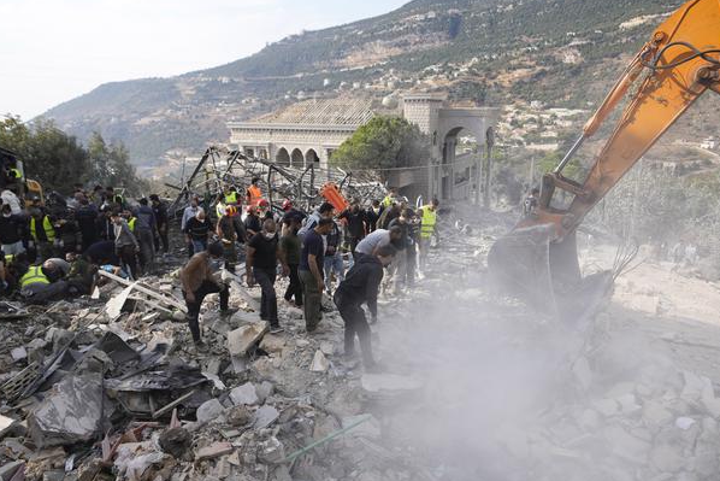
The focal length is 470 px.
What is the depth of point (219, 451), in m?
3.46
